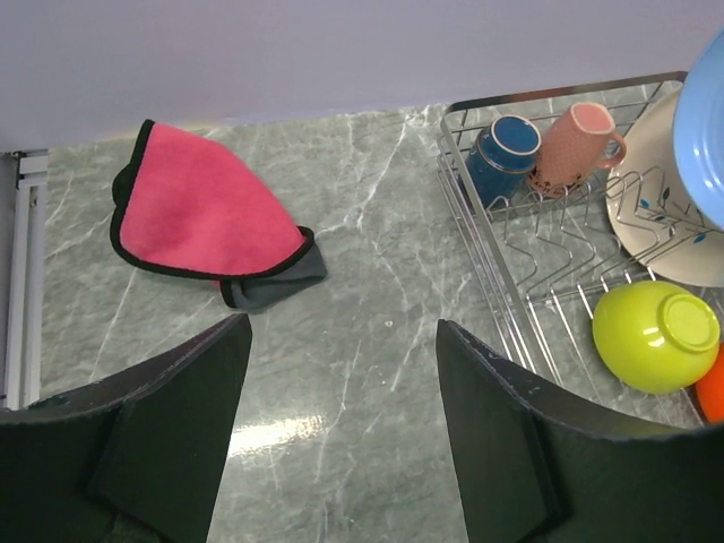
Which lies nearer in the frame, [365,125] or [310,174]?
[310,174]

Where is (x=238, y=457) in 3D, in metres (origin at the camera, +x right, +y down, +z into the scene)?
(-0.107, 0.161, 0.386)

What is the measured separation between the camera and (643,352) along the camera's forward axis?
1.289ft

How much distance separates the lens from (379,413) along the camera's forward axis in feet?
1.354

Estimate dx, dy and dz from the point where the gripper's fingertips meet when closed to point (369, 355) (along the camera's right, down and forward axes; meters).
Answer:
(0.015, 0.062, 0.284)

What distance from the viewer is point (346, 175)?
1.681ft

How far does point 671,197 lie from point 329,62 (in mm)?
396

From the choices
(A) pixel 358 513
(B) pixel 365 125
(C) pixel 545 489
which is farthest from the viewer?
(B) pixel 365 125

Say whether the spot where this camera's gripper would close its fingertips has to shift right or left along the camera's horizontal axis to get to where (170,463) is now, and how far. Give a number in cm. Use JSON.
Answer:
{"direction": "left", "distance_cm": 3.3}

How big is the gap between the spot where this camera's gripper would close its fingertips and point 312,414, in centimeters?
28.3

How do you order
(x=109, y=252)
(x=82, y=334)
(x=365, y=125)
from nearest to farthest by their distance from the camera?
1. (x=82, y=334)
2. (x=109, y=252)
3. (x=365, y=125)

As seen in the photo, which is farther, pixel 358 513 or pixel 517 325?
pixel 517 325

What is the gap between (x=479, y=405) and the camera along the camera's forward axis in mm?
97

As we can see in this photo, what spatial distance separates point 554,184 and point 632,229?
11.3 cm

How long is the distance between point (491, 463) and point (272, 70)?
47.9cm

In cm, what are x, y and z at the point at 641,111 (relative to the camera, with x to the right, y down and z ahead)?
(34.9, -20.2, 54.3)

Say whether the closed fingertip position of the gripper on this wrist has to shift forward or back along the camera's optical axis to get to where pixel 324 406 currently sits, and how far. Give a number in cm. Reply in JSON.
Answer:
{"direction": "forward", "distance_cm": 26.1}

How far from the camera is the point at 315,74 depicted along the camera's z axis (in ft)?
1.609

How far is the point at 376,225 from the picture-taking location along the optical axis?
49.1cm

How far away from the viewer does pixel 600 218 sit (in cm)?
52.6

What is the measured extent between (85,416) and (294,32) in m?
0.459

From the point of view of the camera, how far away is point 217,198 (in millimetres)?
444

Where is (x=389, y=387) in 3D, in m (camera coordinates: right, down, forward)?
(0.028, 0.108, 0.423)

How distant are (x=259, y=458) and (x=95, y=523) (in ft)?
1.130

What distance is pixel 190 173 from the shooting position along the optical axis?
43.9 centimetres

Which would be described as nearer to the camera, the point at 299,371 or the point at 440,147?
the point at 299,371

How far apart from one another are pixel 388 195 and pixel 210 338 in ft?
1.353
